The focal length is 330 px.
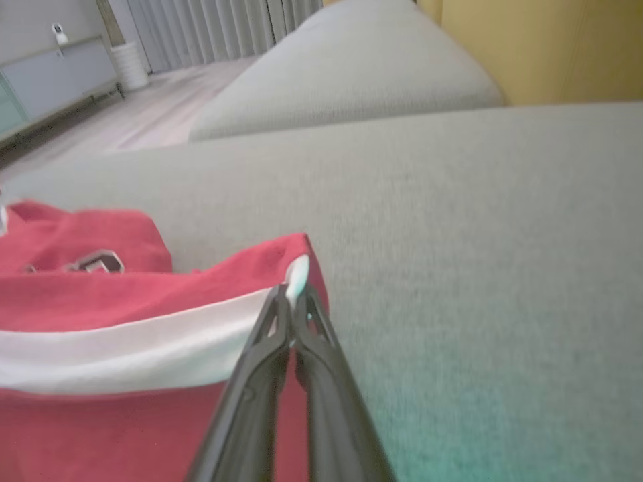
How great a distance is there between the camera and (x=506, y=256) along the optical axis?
17.0 cm

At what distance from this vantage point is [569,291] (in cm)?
15.1

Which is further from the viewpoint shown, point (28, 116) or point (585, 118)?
point (28, 116)

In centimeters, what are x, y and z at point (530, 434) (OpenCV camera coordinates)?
(7.1, 6.6, 11.1)

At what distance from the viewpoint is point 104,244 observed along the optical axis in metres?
0.162

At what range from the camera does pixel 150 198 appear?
0.277 meters

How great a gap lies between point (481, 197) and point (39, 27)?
3.397 metres

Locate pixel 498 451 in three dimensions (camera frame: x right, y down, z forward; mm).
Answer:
(59, 70, 109)

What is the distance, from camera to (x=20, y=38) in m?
2.143

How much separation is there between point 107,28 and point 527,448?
386.8cm

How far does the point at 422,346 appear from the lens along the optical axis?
13.9cm

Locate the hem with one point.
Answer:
(299, 274)

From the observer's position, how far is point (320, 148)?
1.001 feet

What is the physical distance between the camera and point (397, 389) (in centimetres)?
12.7

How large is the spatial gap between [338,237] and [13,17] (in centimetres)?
324.3

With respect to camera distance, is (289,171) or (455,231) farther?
(289,171)

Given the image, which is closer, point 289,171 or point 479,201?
point 479,201

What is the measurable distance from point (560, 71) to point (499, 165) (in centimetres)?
33.4
